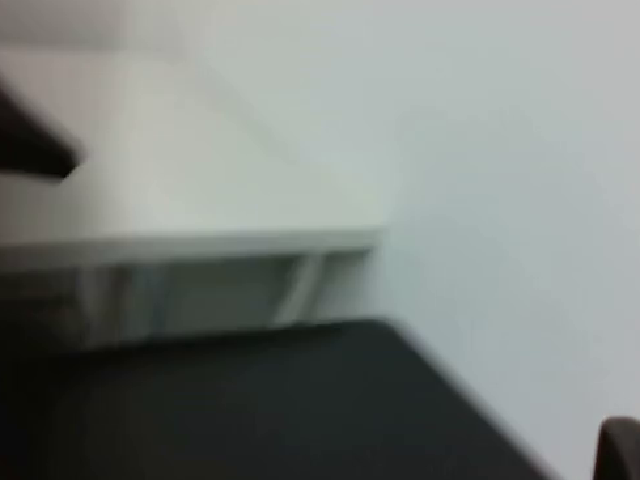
How far from the camera would you say the surface at (161, 385) is?
About 30.4 inches.
camera to the surface at (178, 420) distance pls
About 28.9 inches.
Depth reading at the surface at (292, 3)?
About 47.6 inches.
What depth would a depth sensor at the camera report for the surface at (153, 161)?
About 41.9 inches.
Find the distance between the surface at (586, 122) and the surface at (161, 385).
About 20.0 inches.
Distance of the surface at (586, 122) from the lens?
About 32.5 inches.
Estimate the camera's range to the surface at (241, 339).
About 34.9 inches.
Looking at this photo, what's the depth of the surface at (592, 424)?
About 33.1 inches.
